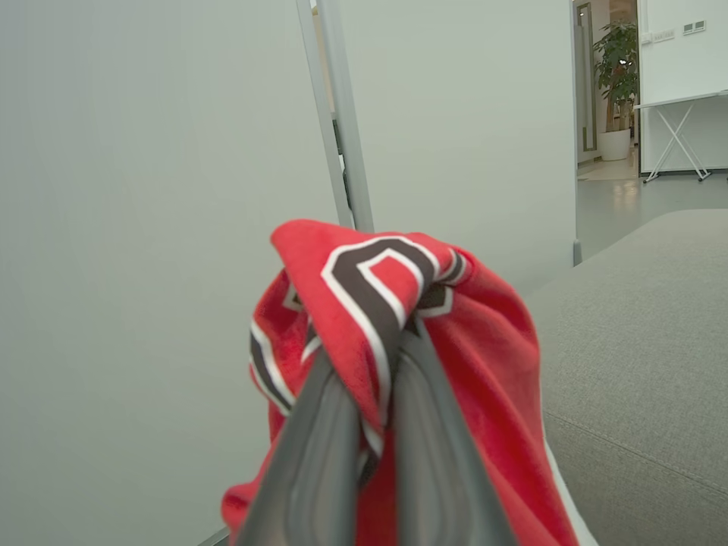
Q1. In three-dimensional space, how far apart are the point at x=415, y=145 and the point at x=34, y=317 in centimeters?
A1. About 72.3 cm

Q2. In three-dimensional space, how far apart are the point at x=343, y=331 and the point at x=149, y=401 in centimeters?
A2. About 60.7 cm

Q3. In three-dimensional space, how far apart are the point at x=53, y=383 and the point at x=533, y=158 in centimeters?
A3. About 121.2 cm

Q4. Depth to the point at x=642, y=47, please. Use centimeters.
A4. About 290.5 cm

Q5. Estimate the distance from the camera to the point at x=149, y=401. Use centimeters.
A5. About 55.6 cm

